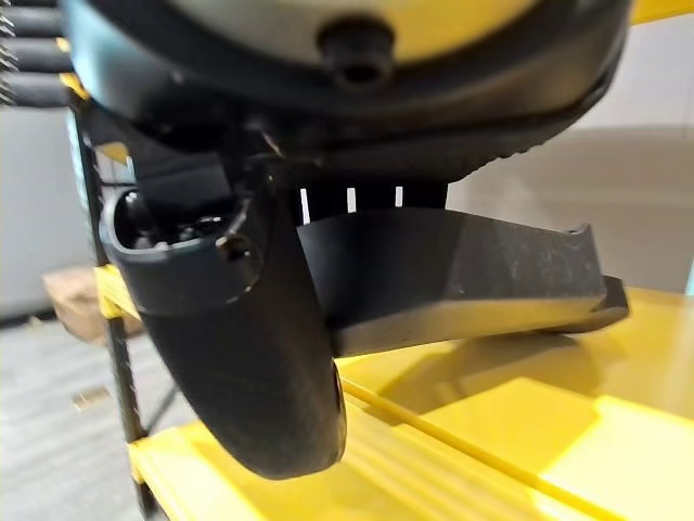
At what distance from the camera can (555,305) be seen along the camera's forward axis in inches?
5.79

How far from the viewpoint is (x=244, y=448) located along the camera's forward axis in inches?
2.85

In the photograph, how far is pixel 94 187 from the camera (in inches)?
23.71

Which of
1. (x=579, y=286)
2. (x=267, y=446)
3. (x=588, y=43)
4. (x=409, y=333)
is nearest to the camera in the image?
(x=588, y=43)

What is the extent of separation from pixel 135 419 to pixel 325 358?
2.607 ft

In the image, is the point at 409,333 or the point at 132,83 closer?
the point at 132,83

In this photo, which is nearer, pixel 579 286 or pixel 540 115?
pixel 540 115

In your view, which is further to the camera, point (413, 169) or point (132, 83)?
point (413, 169)

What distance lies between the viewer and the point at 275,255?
6.0cm

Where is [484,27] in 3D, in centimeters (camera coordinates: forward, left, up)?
(4.5, -1.9, 3.3)

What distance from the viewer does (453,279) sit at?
10.0 cm

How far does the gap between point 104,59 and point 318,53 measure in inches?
1.20

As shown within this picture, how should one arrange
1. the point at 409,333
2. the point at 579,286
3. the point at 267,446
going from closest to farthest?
1. the point at 267,446
2. the point at 409,333
3. the point at 579,286

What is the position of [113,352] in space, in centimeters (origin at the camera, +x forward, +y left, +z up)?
(65.2, 46.4, -16.5)

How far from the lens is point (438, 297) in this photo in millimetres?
96

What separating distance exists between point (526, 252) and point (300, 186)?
3.80 inches

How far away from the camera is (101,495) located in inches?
30.89

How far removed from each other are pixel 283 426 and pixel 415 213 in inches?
2.68

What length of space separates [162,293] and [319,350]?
0.111 ft

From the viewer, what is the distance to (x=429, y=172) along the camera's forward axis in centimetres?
7.9

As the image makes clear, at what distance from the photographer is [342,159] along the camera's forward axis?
59mm

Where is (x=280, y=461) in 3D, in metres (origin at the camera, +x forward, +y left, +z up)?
(0.076, 0.015, -0.045)

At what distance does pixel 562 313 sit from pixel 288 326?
152 mm
